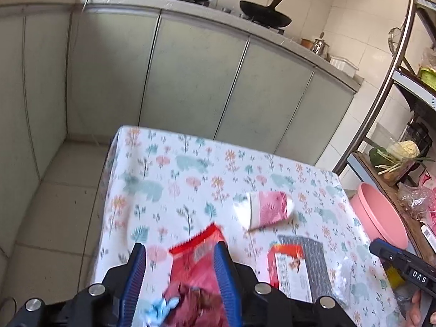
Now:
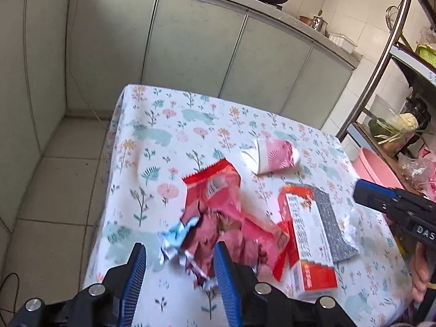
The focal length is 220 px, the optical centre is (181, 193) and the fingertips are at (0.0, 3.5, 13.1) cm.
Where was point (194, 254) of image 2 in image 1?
out of view
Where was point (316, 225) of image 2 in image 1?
[302, 287]
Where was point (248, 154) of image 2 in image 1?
[240, 207]
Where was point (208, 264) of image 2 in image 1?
out of view
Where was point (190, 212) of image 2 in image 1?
[172, 290]
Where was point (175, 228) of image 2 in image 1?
[158, 304]
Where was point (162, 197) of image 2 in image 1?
[150, 260]
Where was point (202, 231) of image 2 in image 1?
[182, 311]
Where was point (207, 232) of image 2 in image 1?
[186, 314]
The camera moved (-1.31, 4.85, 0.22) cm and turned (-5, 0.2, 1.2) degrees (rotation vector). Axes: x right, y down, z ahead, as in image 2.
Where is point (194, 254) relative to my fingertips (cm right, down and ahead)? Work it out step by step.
Same point in image 1: out of view, so can't triangulate
Depth ≈ 14.5 cm
Right of the camera = (x - centre x) * depth / focal length = (194 - 181) * 14.5 / 220 = 0.9 cm
Down from the camera = (y - centre y) * depth / focal length = (254 - 193) * 14.5 / 220 = 4.0 cm
From the fingertips = (right, down, depth) - fingertips = (0.9, 4.0, 14.5) - (0.0, 3.5, 13.1) = (0.9, 0.5, 1.4) cm
Would closing now pinch that exact spot? maybe
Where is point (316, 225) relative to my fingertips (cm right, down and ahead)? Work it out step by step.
Same point in image 1: (302, 287)
Lens distortion: too large to triangulate
Depth ≈ 21.1 cm
Right of the camera ≈ 15.1 cm
Down from the camera ≈ 3.5 cm
From the fingertips = (right, down, depth) - fingertips = (15.1, 3.5, 21.1) - (0.0, 3.5, 13.1) = (15.1, 0.0, 8.0) cm
Would closing now pinch that exact spot? no
